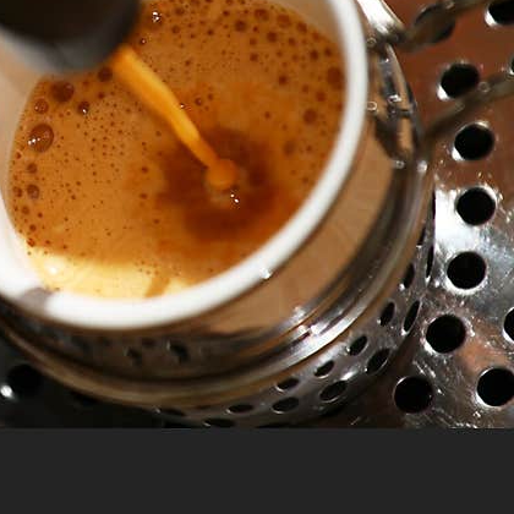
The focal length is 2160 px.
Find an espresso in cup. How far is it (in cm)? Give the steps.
Pixel: (148, 178)
Endpoints: (28, 258), (327, 38)
Apparent span = √((327 − 28)² + (258 − 38)²) = 371 px
Actual span ≈ 5.1 cm
Depth = focal length × actual span / apparent span = 2160 × 5.1 / 371 = 29.7 cm
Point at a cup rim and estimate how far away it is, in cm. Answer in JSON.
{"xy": [233, 275], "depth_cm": 26.1}
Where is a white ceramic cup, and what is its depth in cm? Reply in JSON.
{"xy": [3, 86], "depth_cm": 29.5}
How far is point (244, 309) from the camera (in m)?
0.265
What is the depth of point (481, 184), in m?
0.299
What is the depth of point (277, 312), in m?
0.270
